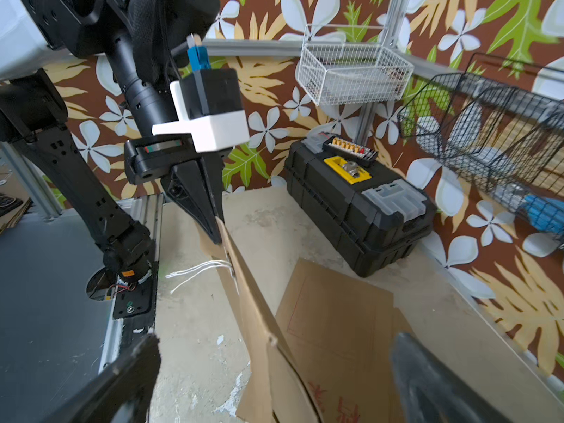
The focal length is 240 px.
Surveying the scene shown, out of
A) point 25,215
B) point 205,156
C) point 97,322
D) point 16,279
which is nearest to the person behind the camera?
point 205,156

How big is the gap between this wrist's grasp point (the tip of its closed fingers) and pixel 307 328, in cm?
44.4

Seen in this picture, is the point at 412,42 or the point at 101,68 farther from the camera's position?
the point at 412,42

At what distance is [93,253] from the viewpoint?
59.0 cm

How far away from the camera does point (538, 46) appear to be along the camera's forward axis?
432 millimetres

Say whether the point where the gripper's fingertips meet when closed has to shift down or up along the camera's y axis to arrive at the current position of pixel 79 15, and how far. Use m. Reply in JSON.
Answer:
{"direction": "up", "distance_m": 0.205}

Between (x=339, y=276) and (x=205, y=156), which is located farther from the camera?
(x=339, y=276)

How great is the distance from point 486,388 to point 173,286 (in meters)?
0.657

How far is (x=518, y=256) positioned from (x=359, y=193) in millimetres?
346

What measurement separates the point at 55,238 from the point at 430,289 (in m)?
0.980

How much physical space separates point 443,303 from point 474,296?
0.108 metres

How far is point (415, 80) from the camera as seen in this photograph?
2.184 ft

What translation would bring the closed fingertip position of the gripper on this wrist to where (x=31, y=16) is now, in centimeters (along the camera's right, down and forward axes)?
(-23.2, -22.1, 11.8)

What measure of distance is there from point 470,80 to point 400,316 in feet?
1.624

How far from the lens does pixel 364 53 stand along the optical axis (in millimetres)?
707

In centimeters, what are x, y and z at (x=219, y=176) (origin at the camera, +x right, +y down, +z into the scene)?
(-6.1, -3.2, 22.9)

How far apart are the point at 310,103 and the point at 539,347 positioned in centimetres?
78.1

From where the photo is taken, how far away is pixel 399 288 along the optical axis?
0.596 meters

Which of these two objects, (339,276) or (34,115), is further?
(339,276)

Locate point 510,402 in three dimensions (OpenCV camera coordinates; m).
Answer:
(0.410, 0.321, 0.442)

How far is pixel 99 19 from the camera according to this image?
0.654ft

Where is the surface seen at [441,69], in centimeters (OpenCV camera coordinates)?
(37.4, -31.3, 57.2)

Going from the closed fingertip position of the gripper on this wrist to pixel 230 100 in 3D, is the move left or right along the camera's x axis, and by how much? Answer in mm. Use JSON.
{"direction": "left", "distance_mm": 30}

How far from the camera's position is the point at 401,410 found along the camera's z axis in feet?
1.357

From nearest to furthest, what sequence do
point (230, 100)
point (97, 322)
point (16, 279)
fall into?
point (230, 100) < point (97, 322) < point (16, 279)

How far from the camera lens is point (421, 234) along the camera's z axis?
0.578 meters

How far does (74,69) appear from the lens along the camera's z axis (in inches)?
20.44
